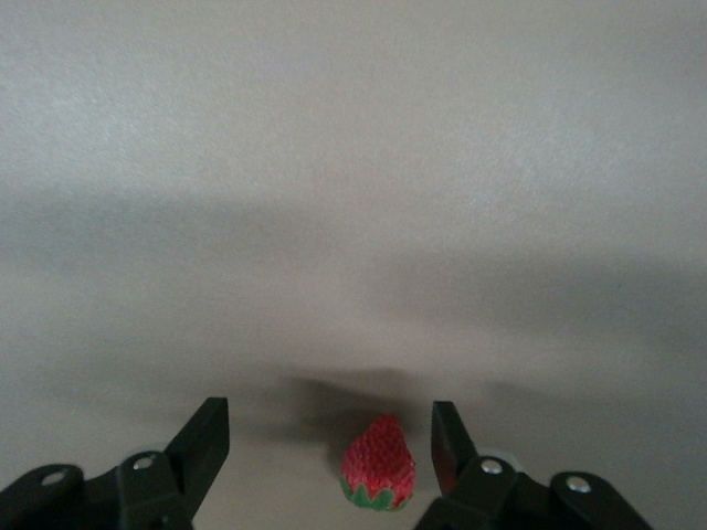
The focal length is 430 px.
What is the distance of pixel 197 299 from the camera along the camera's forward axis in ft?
0.581

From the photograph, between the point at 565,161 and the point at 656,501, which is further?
the point at 656,501

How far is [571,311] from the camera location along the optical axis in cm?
17.7

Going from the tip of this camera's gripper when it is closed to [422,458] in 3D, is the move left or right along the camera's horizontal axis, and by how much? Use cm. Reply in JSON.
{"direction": "right", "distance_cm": 3.9}

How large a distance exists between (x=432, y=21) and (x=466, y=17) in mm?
13

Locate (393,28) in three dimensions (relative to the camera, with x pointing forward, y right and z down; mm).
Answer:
(162, 14, -92)

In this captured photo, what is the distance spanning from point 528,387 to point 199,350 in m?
0.140

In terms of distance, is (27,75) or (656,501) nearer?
(27,75)

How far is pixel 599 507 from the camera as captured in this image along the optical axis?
94 millimetres

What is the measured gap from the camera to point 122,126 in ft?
0.551

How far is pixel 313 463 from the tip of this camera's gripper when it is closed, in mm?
33

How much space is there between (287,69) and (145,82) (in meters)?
0.056

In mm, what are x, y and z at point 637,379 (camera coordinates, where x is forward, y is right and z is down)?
(180, 120, 47)

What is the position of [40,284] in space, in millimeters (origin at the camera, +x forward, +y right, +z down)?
(177, -132, 6)

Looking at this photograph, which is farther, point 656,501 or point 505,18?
point 656,501

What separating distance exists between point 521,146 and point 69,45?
0.591 feet

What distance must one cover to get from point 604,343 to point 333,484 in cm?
13.1

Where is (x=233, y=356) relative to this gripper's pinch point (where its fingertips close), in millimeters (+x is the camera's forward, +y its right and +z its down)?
(16, -42, -26)

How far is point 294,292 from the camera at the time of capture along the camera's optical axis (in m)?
0.176

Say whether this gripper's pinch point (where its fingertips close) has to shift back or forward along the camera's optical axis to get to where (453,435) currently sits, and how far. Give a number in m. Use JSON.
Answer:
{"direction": "back", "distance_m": 0.035}

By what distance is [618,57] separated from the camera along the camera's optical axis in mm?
162

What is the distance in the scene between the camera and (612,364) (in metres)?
0.180

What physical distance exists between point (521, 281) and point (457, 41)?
0.097 meters

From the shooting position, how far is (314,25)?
0.162 m

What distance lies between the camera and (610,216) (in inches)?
6.74
